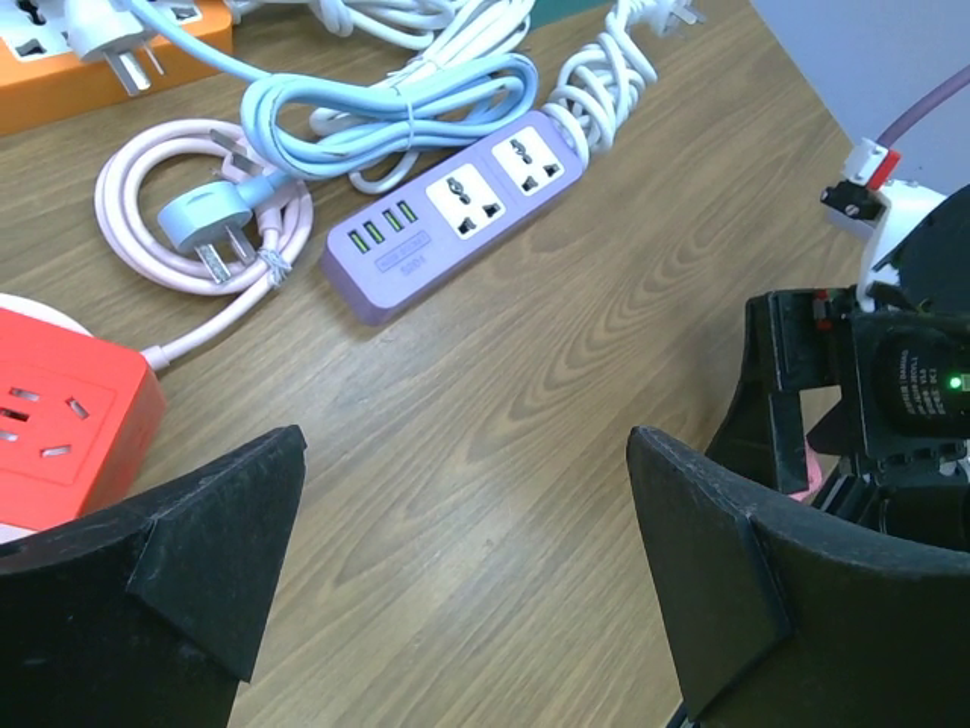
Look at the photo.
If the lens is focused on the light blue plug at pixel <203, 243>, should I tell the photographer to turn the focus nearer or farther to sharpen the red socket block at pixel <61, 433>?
nearer
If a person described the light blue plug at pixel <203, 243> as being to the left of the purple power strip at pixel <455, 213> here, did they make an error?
no
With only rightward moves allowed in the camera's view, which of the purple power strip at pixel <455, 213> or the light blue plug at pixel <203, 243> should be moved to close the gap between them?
the light blue plug
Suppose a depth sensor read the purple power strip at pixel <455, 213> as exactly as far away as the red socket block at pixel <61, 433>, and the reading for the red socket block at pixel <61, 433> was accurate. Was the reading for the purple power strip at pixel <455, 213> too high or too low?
too low
